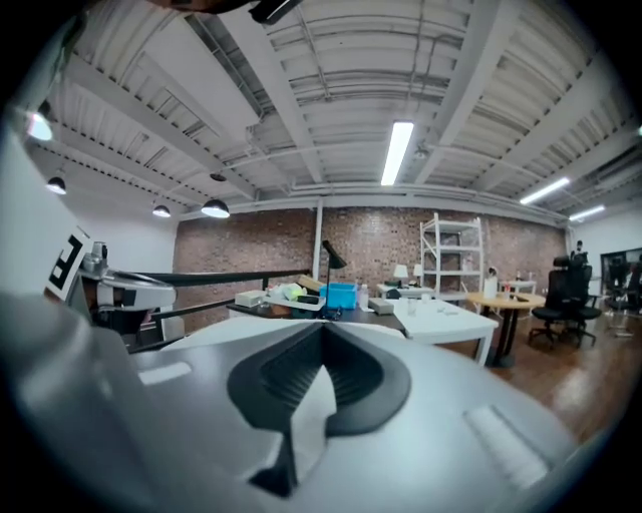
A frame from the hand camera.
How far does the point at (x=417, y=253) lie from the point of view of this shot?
The point at (x=417, y=253) appears at a camera distance of 273 cm.
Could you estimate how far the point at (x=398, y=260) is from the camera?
From the viewpoint of this photo, the point at (x=398, y=260) is 280 cm away.
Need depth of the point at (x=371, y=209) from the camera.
Looking through the camera, the point at (x=371, y=209) is about 306 cm away.
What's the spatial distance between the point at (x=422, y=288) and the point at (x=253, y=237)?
A straight line from the point at (x=422, y=288) to the point at (x=253, y=237) would be 379 cm long.
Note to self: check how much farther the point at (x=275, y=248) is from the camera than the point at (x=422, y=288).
In this image, the point at (x=275, y=248) is behind the point at (x=422, y=288) by roughly 128 cm.
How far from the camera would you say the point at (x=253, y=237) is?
The camera sees the point at (x=253, y=237) at a depth of 361 cm.
